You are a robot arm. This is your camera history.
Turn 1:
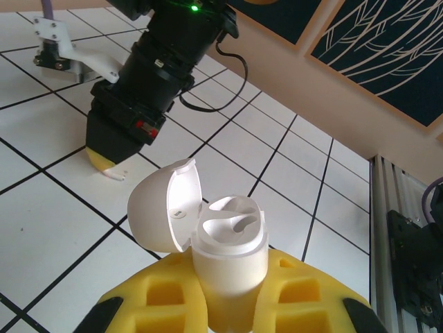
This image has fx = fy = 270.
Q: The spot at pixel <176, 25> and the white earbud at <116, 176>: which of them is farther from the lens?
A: The white earbud at <116, 176>.
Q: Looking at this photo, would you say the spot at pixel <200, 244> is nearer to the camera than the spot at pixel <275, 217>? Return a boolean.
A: True
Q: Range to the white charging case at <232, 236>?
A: Approx. 7.1 centimetres.
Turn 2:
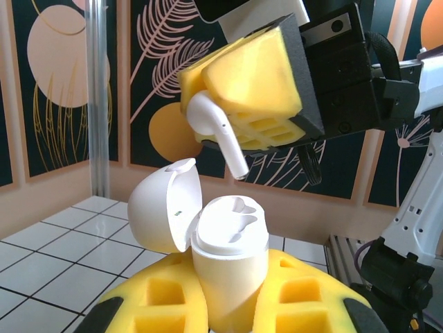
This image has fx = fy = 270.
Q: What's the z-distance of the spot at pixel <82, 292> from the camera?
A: Approx. 47.0 centimetres.
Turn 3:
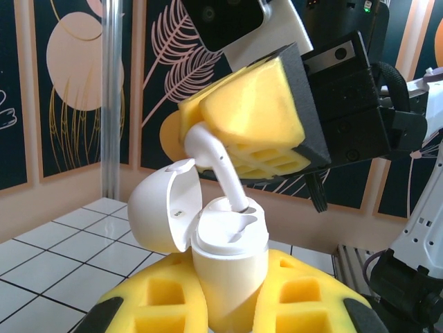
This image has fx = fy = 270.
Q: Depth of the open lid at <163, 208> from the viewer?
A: Approx. 6.7 centimetres.
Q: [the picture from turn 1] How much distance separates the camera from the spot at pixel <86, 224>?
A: Approx. 26.7 centimetres.
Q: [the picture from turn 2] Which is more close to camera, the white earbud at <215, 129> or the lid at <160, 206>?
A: The lid.
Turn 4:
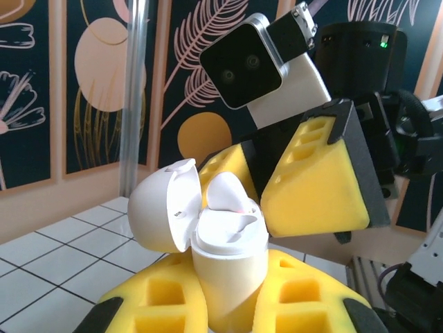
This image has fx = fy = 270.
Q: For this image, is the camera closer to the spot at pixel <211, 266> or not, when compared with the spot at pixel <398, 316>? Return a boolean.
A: True
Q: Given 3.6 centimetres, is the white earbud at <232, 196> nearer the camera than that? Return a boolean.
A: False
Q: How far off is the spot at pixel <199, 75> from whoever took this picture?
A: Approx. 79.7 centimetres.
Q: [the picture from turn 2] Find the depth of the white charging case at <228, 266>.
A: Approx. 6.4 centimetres.
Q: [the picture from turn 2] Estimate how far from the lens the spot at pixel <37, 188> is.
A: Approx. 68.4 centimetres.
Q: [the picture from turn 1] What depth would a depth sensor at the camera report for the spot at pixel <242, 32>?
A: Approx. 66.7 centimetres.
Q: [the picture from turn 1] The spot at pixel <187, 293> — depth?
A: Approx. 6.3 centimetres.
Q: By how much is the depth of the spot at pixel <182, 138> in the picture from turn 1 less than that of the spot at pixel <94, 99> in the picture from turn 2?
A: 40.4 centimetres.
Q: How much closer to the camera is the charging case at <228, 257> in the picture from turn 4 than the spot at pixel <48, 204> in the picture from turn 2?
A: 66.0 centimetres.
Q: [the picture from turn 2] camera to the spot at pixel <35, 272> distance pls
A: Approx. 50.6 centimetres.
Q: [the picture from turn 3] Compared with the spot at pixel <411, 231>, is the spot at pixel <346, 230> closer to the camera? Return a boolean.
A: False
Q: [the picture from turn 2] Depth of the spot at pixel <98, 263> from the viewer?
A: Approx. 54.9 centimetres.
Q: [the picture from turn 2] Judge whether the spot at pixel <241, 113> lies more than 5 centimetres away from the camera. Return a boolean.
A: True
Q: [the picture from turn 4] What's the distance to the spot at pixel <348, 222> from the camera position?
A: Approx. 9.8 centimetres.
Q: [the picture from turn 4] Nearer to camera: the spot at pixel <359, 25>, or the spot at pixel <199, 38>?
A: The spot at pixel <359, 25>.
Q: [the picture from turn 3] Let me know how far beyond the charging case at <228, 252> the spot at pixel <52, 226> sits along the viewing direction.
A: Approx. 60.8 centimetres.
